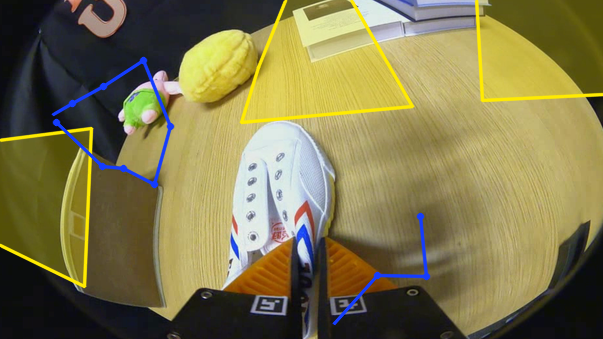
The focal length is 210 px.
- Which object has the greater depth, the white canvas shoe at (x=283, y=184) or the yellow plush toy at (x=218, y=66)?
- The yellow plush toy.
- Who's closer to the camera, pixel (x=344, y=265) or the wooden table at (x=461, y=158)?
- Pixel (x=344, y=265).
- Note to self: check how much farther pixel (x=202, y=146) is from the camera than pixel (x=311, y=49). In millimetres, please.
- 49mm.
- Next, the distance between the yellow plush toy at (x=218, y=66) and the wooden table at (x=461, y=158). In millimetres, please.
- 339mm.
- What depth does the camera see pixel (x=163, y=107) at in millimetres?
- 459mm.
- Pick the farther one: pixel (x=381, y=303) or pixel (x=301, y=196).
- Pixel (x=301, y=196).
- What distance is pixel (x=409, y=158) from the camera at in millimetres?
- 172mm.
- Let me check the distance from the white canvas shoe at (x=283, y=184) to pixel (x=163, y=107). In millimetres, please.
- 498mm.
